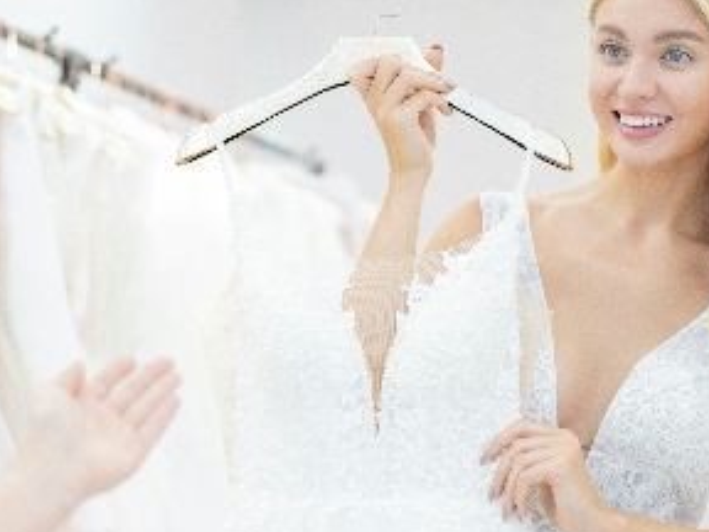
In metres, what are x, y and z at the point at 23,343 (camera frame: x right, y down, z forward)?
(-0.50, 0.12, 2.51)

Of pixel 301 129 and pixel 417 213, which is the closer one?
pixel 417 213

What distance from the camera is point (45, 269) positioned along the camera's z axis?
2540mm

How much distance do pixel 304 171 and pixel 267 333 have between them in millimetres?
2854

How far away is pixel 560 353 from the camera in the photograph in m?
1.96

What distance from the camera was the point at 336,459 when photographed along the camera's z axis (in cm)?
184

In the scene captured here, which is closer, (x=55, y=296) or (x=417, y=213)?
(x=417, y=213)

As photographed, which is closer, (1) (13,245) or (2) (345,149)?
(1) (13,245)

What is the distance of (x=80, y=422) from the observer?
3.40 feet

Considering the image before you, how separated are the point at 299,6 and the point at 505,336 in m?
3.66

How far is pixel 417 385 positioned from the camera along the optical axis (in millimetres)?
1835

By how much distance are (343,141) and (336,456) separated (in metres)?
4.15

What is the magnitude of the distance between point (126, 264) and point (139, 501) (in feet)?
1.54

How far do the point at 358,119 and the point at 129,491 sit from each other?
3.49 metres

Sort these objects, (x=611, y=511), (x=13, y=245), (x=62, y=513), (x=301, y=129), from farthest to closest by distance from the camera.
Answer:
(x=301, y=129)
(x=13, y=245)
(x=611, y=511)
(x=62, y=513)

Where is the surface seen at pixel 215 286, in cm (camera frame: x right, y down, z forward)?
(-26, 4, 313)

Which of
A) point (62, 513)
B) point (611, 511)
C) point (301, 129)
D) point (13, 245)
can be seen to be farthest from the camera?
point (301, 129)

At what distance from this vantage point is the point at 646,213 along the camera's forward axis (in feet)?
6.70

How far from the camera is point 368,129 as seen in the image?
5900 mm

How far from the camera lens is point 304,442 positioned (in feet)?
6.08

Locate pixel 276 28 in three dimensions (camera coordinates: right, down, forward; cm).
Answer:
(-25, -78, 550)

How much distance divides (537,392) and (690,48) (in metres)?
0.43

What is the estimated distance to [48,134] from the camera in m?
2.74
